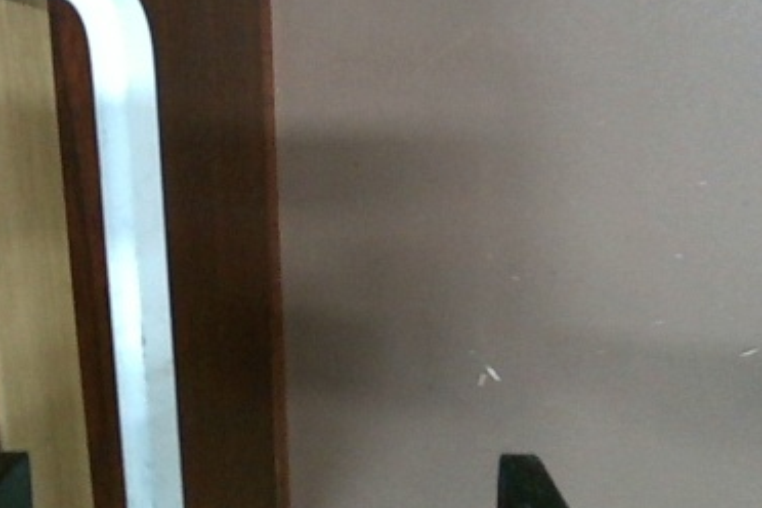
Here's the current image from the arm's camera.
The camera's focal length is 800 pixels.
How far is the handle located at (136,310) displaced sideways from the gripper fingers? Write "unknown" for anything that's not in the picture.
26 millimeters left.
